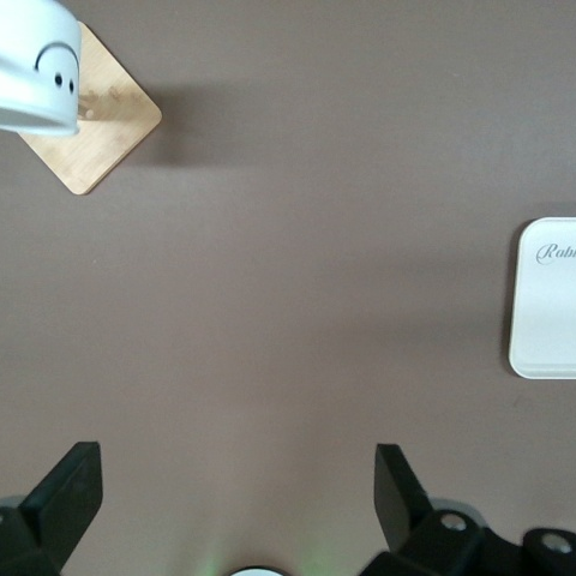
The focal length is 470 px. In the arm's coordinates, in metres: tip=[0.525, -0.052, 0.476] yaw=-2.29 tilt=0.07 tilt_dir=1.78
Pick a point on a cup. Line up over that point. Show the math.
Cup: at (25, 93)
Spot straight below the gripper: (274, 288)
Offset right in the picture ≈ -0.169 m
Offset up in the picture ≈ 0.183 m
Picture right, in the arm's axes = (cos(yaw), sin(yaw)) = (cos(-2.29), sin(-2.29)) = (-0.659, -0.752)
Picture up, in the arm's axes = (-sin(yaw), cos(yaw)) = (0.752, -0.659)
Move = offset right × picture right + offset up × picture up = -0.169 × (-0.659, -0.752) + 0.183 × (0.752, -0.659) = (0.249, 0.006) m
New position = tip + move = (0.525, -0.052) + (0.249, 0.006) = (0.774, -0.046) m
Length of the move = √(0.249² + 0.006²) = 0.249 m
Lined up already (within 0.02 m)? 0.249 ≥ 0.02, so no
